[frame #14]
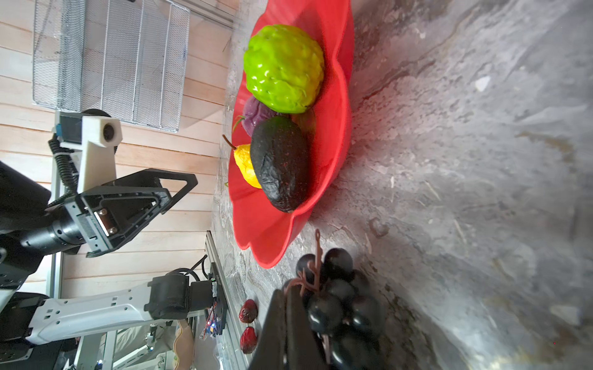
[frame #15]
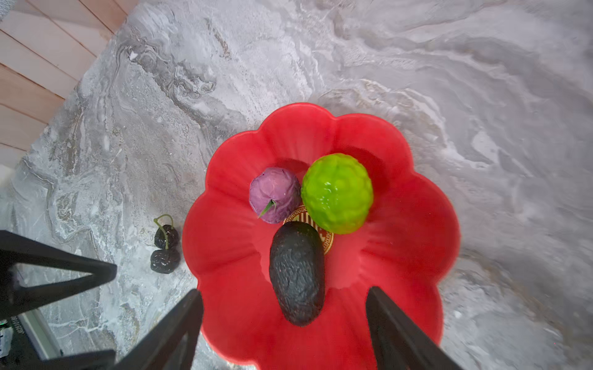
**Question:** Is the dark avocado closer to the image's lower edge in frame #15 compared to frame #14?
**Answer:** Yes.

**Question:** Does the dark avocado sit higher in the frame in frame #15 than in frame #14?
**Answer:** No.

